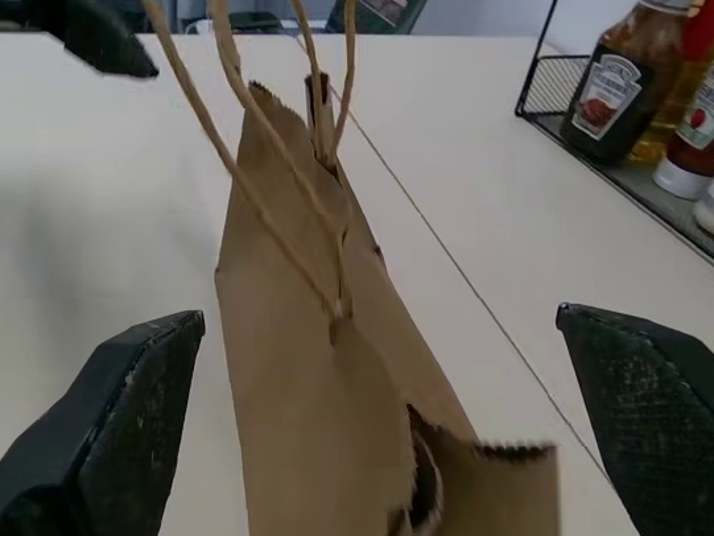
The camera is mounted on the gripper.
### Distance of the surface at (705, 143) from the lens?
about 445 mm

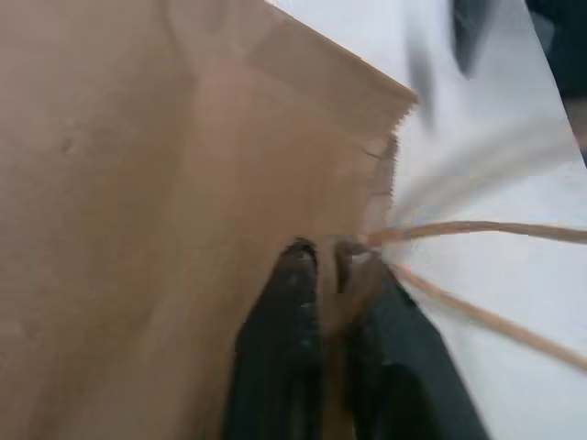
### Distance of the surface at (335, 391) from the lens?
about 68 mm

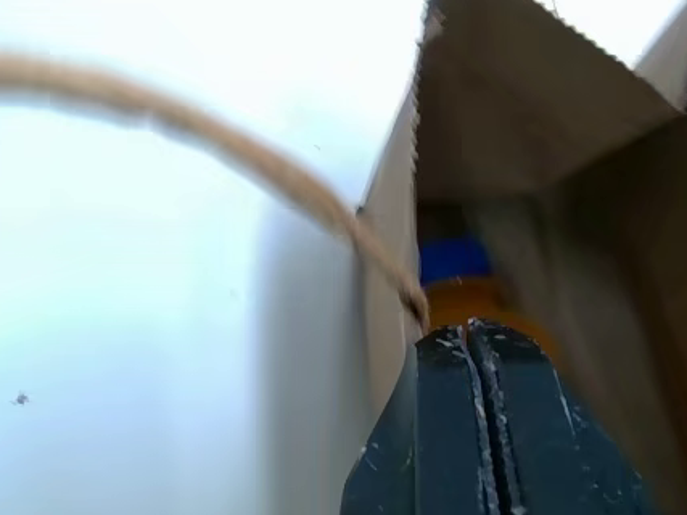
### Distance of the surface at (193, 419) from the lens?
about 155 mm

